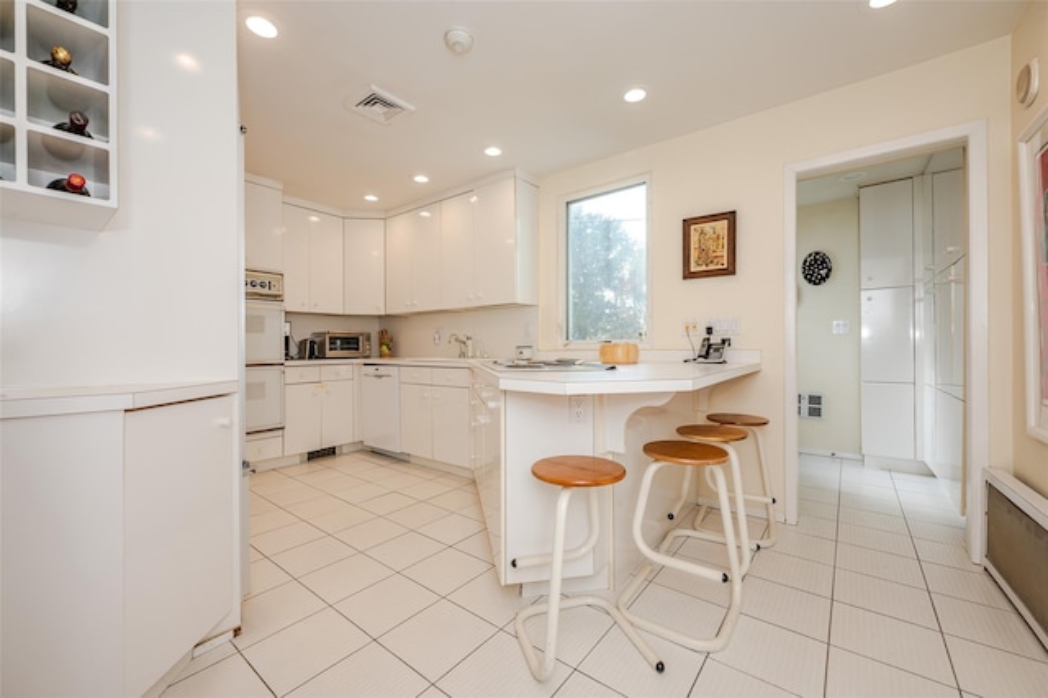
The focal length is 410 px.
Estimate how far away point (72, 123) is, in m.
1.117
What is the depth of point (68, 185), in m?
1.088
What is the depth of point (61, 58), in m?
1.124
